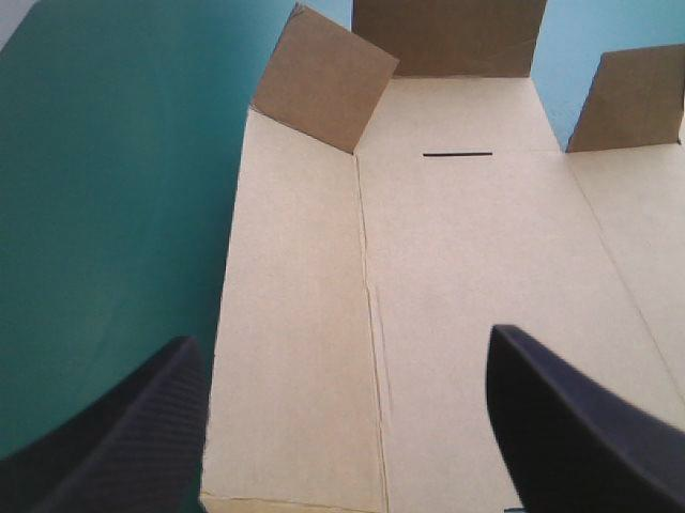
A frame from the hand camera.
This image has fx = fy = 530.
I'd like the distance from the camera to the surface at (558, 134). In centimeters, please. 47.8
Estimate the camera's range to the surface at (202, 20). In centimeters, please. 61.0
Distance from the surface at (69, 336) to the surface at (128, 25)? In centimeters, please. 40.2
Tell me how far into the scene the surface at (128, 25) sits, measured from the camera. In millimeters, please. 601
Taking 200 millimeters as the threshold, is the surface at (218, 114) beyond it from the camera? yes
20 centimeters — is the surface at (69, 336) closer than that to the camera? no
